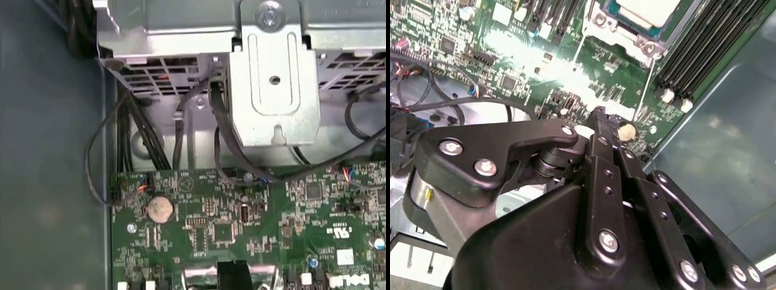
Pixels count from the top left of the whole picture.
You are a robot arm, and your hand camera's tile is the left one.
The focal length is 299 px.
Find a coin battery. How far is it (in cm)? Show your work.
Pixel: (160, 208)
Opposite edges: (160, 196), (160, 223)
Apparent size = 223 − 196 = 27 px
Physical size ≈ 2.1 cm
Depth = focal length × physical size / apparent size = 299 × 2.1 / 27 = 23.3 cm
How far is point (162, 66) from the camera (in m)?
0.184
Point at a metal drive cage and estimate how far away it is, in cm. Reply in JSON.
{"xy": [274, 80], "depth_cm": 16.4}
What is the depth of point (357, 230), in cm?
23.7
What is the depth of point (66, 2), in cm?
15.2
